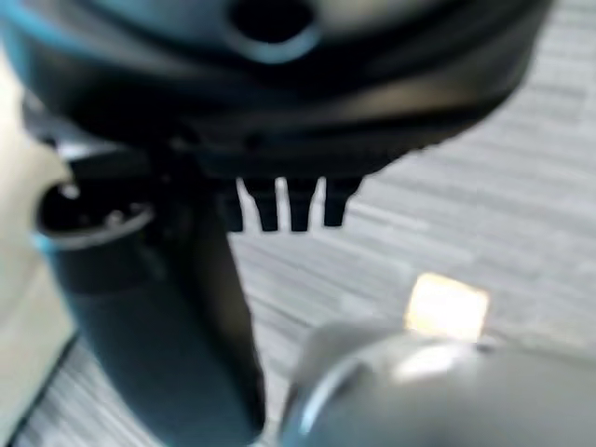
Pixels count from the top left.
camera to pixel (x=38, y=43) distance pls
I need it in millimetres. 47 millimetres.
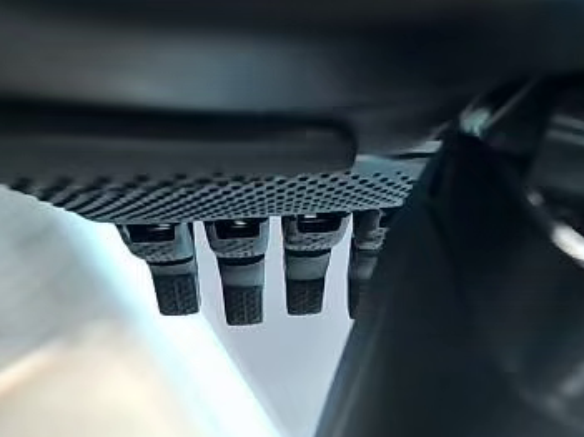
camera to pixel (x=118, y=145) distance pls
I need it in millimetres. 66 millimetres.
